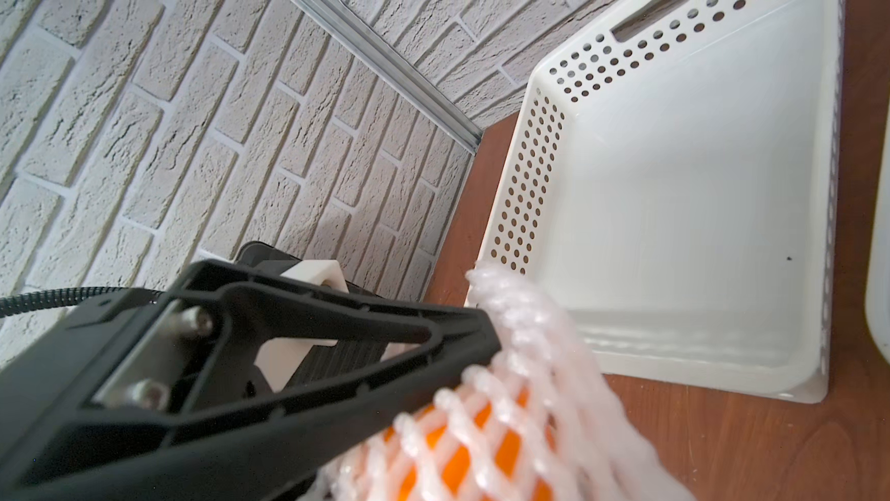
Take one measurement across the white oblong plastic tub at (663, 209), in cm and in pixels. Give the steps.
Real size ≈ 26.3 cm
Opposite edges: (499, 186), (835, 201)
Size in pixels = sqrt((835 - 499)^2 + (201 - 186)^2) = 336 px
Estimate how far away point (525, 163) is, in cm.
39.8
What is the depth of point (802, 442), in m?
0.191
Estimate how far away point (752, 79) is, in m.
0.279
